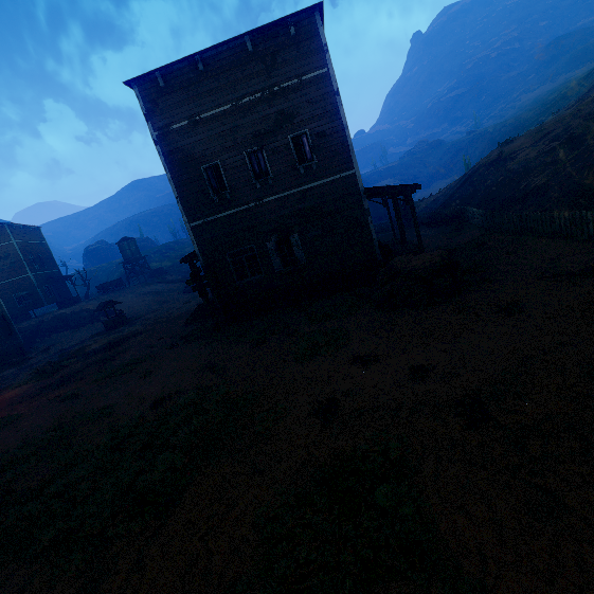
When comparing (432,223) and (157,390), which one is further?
(432,223)

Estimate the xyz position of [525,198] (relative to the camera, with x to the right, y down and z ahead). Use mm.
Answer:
(13132, -5640, 19146)

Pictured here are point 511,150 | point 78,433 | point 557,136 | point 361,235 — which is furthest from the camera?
point 511,150

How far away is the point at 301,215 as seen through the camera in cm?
1506

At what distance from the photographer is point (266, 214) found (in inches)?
598

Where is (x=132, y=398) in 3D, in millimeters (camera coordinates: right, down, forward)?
(-5372, 3342, 11232)

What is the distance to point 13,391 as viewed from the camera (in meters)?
17.8

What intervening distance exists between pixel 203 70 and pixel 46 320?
34743mm

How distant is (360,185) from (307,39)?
19.4 feet

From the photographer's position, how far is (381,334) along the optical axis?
31.2 feet

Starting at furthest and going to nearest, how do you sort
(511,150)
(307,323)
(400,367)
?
(511,150), (307,323), (400,367)

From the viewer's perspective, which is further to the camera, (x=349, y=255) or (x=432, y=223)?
(x=432, y=223)

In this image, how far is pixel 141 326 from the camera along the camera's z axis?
82.1 feet

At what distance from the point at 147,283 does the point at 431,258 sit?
45479 millimetres

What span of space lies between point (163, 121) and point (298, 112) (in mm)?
5746

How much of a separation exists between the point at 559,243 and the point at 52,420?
18601 mm

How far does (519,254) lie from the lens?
12637 millimetres

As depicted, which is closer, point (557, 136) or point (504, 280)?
point (504, 280)

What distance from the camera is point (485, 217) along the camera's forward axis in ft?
59.8

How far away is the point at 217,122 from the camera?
1449cm

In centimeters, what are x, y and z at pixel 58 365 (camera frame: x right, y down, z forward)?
(-1331, 386, 1929)

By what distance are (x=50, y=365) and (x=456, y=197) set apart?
31.1 m

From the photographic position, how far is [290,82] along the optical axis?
13842 millimetres
